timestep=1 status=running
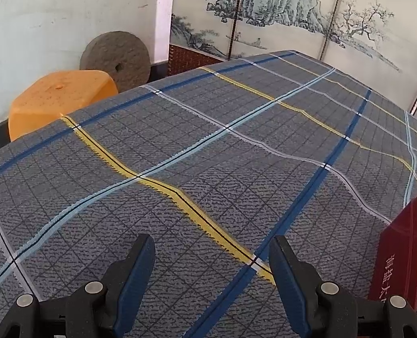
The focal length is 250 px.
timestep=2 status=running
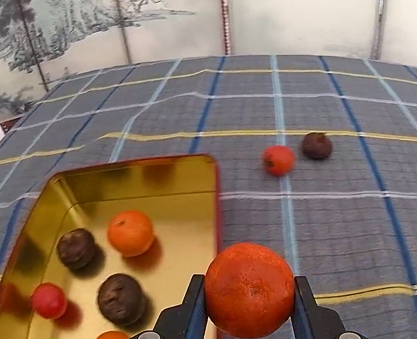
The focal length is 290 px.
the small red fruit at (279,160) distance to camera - 28.5 centimeters.
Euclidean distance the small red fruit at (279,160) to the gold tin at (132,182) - 14.7 centimeters.
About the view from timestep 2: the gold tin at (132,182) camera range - 28.5 centimeters.
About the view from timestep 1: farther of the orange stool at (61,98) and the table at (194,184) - The orange stool.
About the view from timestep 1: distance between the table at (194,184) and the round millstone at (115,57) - 139.4 centimeters.
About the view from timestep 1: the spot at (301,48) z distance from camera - 100.3 centimeters.
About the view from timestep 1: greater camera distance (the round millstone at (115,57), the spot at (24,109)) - The round millstone at (115,57).
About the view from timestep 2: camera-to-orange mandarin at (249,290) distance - 9.2 centimeters.
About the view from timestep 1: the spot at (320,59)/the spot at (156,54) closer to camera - The spot at (320,59).
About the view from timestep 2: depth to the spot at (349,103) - 40.5 centimeters.
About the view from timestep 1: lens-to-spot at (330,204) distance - 17.7 centimeters.
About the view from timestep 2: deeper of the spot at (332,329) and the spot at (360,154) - The spot at (360,154).
